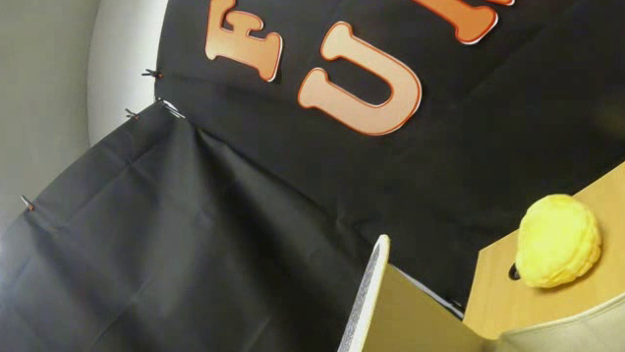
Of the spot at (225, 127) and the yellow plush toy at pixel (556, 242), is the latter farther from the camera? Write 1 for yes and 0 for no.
0
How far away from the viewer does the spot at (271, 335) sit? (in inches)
about 28.1 in
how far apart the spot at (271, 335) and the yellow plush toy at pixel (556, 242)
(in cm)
about 69.0 cm
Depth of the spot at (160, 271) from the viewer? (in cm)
about 77.5 cm
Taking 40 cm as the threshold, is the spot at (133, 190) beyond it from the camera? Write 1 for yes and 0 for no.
1
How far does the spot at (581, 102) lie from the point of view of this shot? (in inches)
about 18.6 in
